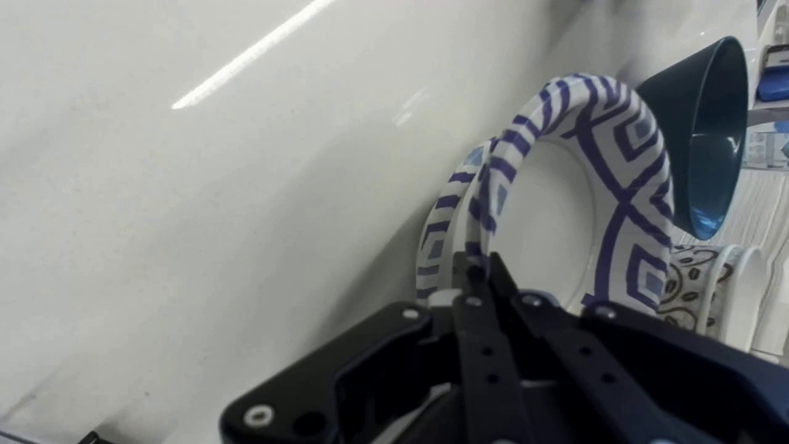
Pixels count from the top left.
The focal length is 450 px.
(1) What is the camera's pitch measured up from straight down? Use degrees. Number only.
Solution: 42
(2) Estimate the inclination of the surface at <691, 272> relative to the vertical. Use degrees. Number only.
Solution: 10
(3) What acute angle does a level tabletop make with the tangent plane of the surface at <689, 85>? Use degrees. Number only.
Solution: 63
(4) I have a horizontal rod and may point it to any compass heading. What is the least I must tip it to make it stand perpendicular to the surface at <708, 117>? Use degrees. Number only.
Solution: 29
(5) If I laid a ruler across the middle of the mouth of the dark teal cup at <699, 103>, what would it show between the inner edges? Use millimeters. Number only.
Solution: 154
